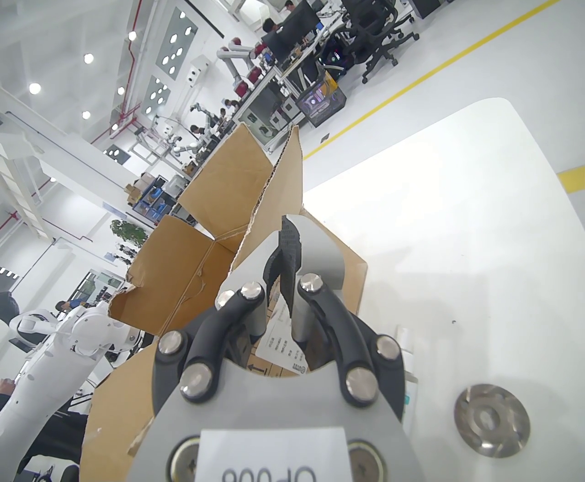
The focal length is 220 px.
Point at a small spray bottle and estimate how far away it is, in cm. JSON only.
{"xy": [403, 333], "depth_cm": 23.8}
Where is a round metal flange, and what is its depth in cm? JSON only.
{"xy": [492, 421], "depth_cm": 15.6}
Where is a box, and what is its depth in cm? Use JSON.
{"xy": [238, 198], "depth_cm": 34.6}
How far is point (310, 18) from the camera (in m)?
2.809
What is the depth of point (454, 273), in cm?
25.0
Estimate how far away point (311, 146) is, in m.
2.718
